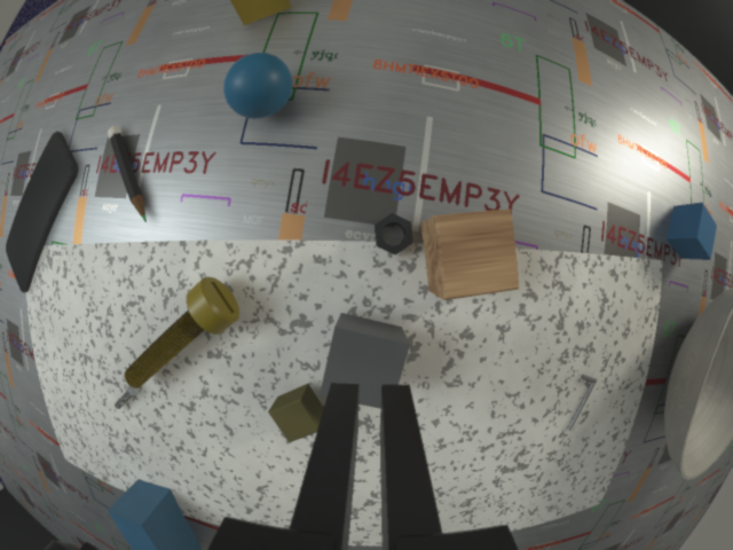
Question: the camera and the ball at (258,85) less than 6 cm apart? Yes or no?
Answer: No

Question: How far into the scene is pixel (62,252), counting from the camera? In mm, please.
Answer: 170

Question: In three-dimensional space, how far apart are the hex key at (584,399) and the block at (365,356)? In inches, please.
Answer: 6.8

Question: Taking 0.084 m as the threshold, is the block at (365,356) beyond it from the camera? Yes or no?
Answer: Yes

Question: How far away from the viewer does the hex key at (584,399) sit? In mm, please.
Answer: 173

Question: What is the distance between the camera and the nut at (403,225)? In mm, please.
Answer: 159

